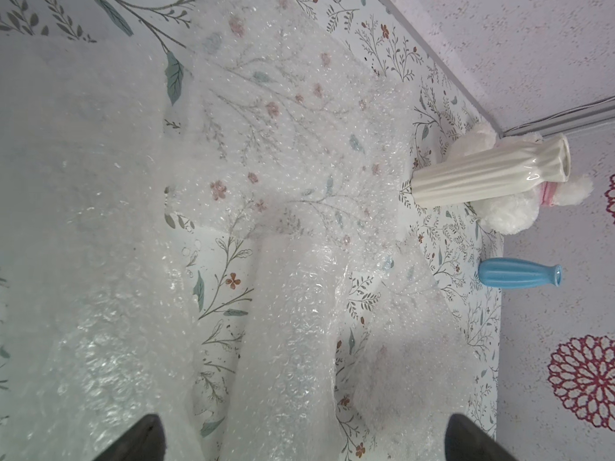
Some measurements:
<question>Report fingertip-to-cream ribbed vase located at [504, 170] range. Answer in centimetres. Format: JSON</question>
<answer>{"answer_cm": 40.1}</answer>
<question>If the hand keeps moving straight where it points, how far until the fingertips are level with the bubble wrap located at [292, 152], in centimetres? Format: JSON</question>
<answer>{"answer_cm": 26.6}</answer>
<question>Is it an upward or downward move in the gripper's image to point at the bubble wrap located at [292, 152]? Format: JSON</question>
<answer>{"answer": "up"}</answer>
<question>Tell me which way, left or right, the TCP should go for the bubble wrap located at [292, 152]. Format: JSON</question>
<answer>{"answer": "left"}</answer>
